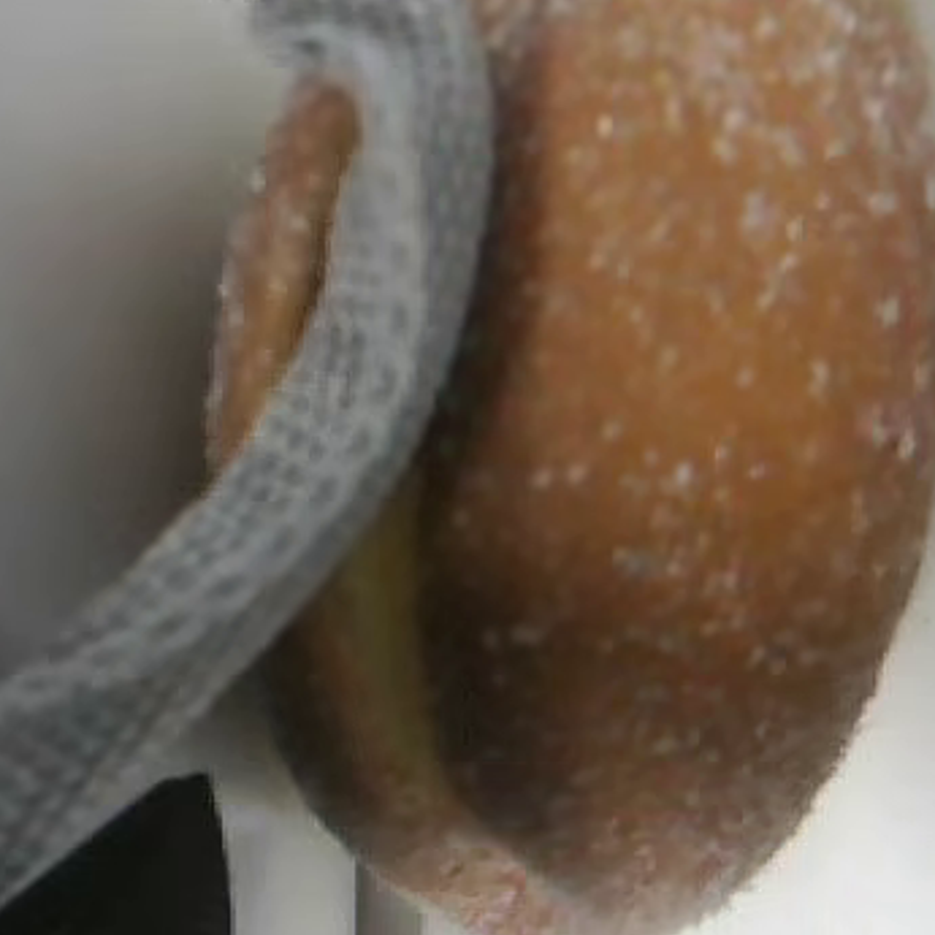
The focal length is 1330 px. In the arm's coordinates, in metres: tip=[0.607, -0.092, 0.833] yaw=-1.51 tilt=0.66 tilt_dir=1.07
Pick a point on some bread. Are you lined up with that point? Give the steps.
Bread: at (573, 692)
Spot straight below the gripper: (606, 861)
Error right in the picture: about 0.007 m, after correcting for the viewing angle (in raw pixels, the point is left of the landing spot)
Error up in the picture: about 0.019 m
Picture right, in the arm's axes = (cos(yaw), sin(yaw)) = (cos(-1.51), sin(-1.51)) = (0.061, -0.998)
Picture up, in the arm's axes = (-sin(yaw), cos(yaw)) = (0.998, 0.061)
Move = error right * picture right + error up * picture up = 0.007 * (0.061, -0.998) + 0.019 * (0.998, 0.061) = (0.019, -0.006) m
Target = tip + move = (0.607, -0.092) + (0.019, -0.006) = (0.626, -0.098) m
Length of the move = sqrt(0.019^2 + (-0.006)^2) = 0.01992 m
Lined up (within 0.02 m)? 0.01992 < 0.02, so yes
